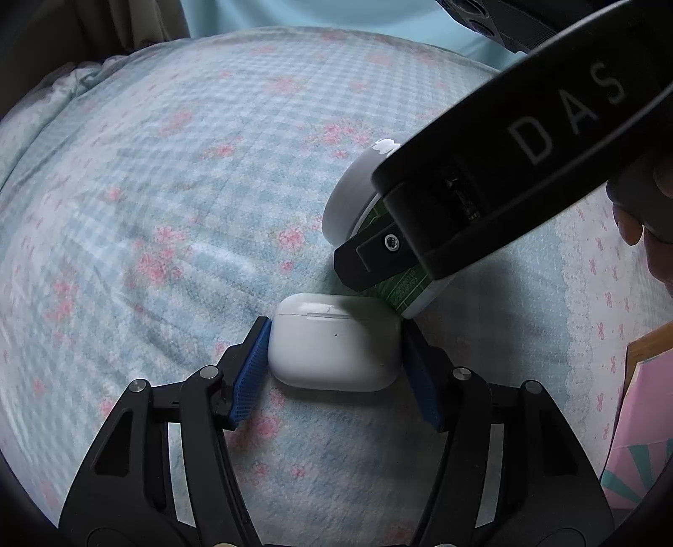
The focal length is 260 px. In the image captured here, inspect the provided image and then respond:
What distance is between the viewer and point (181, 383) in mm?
68

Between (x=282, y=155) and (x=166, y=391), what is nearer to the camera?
(x=166, y=391)

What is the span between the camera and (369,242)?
80 millimetres

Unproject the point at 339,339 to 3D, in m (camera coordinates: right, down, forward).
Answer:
(0.001, 0.033, 0.100)

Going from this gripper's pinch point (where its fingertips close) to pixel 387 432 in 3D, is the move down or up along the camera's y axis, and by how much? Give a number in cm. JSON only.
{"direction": "down", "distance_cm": 4.6}

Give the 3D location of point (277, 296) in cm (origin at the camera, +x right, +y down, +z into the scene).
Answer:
(-2.9, 1.9, 12.6)

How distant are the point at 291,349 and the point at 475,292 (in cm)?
10.6

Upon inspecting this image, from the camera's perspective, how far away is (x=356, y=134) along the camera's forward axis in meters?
0.19

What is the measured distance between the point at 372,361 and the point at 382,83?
27.8 cm

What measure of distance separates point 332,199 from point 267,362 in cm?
7.5

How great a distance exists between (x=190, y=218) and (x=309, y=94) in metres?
0.17

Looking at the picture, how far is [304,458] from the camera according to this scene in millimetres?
90

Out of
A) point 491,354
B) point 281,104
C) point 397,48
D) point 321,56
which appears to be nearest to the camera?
point 491,354

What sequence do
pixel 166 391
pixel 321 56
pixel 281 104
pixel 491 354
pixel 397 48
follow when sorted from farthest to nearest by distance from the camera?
pixel 397 48 > pixel 321 56 > pixel 281 104 > pixel 491 354 > pixel 166 391

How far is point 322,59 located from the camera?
10.58 inches

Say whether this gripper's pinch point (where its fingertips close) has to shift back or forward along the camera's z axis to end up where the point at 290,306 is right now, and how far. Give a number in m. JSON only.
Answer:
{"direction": "back", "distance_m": 0.023}

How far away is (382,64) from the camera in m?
0.27

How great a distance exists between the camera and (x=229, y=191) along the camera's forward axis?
0.16 m

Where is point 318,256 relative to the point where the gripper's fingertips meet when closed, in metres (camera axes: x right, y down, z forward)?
(-0.009, -0.036, 0.007)

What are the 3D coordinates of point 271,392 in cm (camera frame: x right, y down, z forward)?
(-2.9, 6.2, 10.4)

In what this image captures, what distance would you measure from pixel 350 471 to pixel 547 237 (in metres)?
0.21

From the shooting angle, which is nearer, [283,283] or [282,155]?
[283,283]

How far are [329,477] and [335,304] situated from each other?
8.3 centimetres

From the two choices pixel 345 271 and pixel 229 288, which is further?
pixel 229 288

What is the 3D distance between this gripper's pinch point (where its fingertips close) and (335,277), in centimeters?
2.5

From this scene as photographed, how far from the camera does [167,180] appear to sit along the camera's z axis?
0.16m

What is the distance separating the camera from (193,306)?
0.12 meters
